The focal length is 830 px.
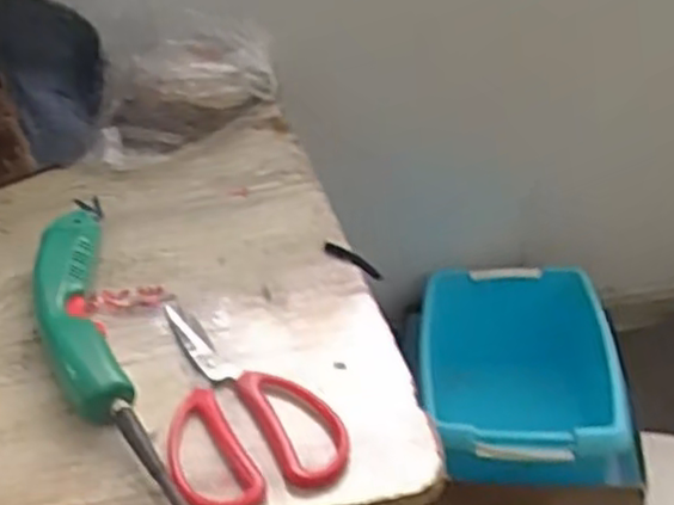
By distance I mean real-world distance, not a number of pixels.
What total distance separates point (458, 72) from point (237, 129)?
481 millimetres

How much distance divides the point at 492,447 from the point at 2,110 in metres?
0.641

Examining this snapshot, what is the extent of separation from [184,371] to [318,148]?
75.4 cm

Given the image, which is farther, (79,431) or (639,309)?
(639,309)

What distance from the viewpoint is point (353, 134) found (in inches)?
51.59

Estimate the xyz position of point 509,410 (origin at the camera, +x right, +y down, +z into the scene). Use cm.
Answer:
(24.4, 23.1, 129.3)

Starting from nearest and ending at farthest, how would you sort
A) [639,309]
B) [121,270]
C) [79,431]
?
[79,431] → [121,270] → [639,309]

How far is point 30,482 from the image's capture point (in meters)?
0.486

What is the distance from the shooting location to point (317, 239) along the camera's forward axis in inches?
27.21

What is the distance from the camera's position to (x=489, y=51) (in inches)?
45.61

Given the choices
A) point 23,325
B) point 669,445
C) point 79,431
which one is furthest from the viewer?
point 669,445

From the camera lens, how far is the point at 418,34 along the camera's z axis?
3.702 ft

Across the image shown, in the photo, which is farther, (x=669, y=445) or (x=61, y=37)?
(x=669, y=445)

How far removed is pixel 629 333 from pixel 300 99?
63.9cm

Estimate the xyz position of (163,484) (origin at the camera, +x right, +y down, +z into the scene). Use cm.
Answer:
(-10.1, 13.5, 47.5)

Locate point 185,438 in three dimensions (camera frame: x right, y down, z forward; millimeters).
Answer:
(-97, 120, 524)

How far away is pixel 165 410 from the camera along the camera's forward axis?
54.3cm

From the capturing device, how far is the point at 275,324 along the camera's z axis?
61.3cm

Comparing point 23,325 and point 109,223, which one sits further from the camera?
point 109,223

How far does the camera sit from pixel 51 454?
504mm

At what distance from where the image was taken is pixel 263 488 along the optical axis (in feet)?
1.584

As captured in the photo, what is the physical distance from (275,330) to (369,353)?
72mm

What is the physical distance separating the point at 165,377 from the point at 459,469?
516 mm
